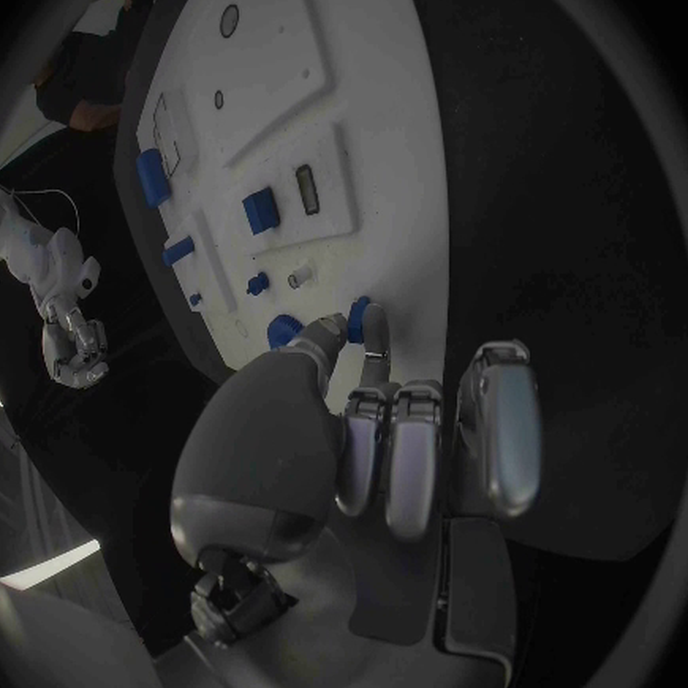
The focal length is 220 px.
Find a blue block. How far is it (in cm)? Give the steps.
Position in the image: (261, 209)
Edges: (256, 193), (266, 228)
Size in the image = √((266 - 256)² + (228 - 193)²) = 36 px
Physical size ≈ 2.1 cm
Depth = focal length × physical size / size in the image = 220 × 2.1 / 36 = 12.8 cm
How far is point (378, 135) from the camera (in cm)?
8.3
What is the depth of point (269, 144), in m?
0.12
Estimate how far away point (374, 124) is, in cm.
8.1
